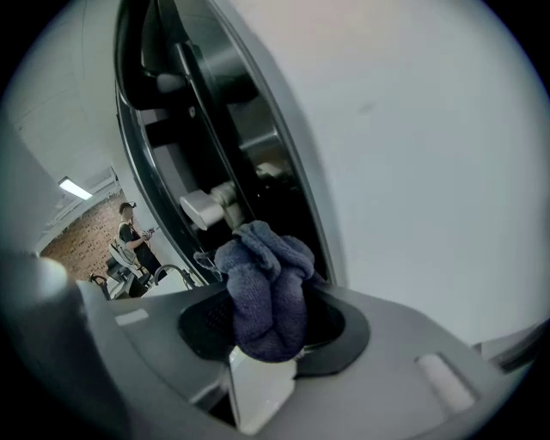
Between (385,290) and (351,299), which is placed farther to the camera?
(385,290)

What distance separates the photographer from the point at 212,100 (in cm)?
8.0

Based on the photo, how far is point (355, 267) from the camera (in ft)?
0.297

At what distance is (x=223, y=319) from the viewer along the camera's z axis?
6.3 centimetres

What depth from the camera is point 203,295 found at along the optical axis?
0.062 metres

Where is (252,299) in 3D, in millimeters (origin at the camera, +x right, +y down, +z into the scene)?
(-13, 48, 66)

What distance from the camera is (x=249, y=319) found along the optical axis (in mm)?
62

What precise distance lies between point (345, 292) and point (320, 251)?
0.032 meters

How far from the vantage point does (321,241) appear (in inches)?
3.41

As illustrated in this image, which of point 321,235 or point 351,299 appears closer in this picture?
point 351,299

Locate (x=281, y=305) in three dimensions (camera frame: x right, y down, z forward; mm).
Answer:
(4, 55, 71)

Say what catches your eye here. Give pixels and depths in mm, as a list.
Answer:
- bunched blue-grey cloth (265, 288): 72 mm

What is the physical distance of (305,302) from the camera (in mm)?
75

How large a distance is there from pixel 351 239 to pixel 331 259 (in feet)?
0.084

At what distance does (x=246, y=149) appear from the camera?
0.093 meters

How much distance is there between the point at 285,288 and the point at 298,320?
2.2 centimetres
